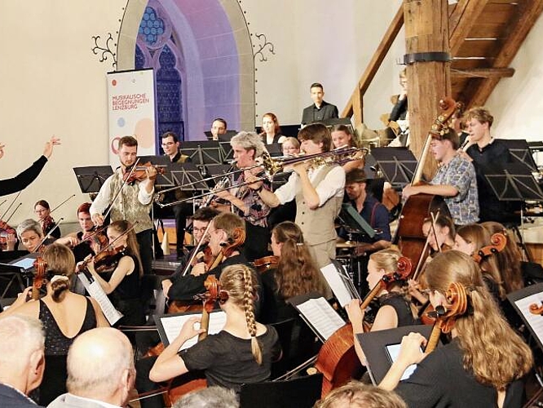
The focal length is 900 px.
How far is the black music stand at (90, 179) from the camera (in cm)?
862.5
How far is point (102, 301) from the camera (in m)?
4.93
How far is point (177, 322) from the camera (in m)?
3.88
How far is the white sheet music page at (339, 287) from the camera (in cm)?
442.2
